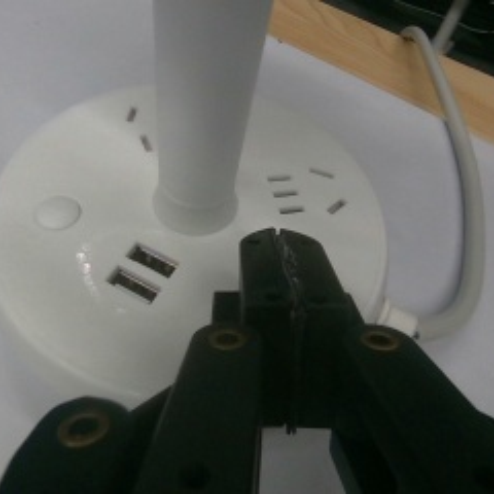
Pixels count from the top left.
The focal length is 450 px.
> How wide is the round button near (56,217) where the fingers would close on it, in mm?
~11 mm
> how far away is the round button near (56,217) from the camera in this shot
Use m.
~0.123 m
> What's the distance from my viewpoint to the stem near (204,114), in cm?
~9.5 cm
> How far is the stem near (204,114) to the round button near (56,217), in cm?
~5.5 cm
